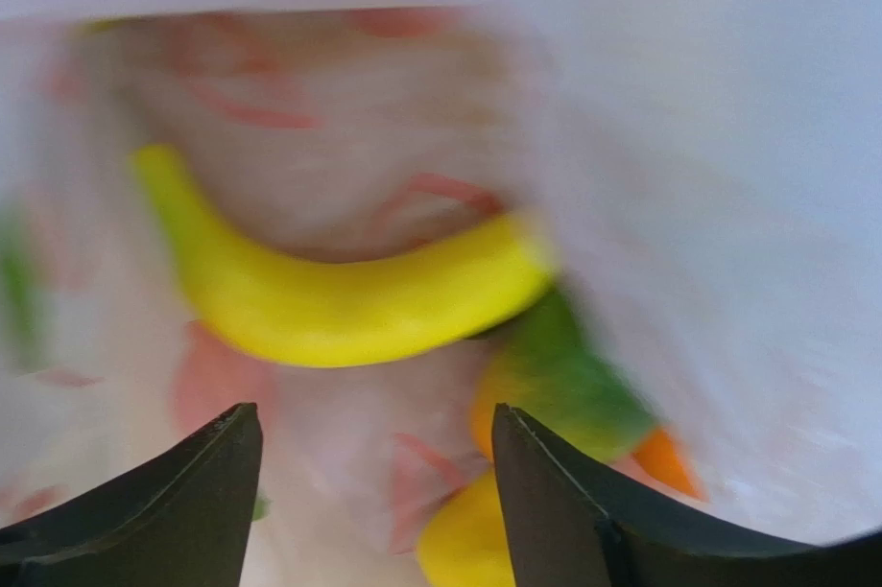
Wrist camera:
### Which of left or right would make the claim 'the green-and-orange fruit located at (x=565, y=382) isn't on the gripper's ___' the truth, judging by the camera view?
Left

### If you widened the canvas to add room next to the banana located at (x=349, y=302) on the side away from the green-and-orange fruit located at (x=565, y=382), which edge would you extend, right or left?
Left

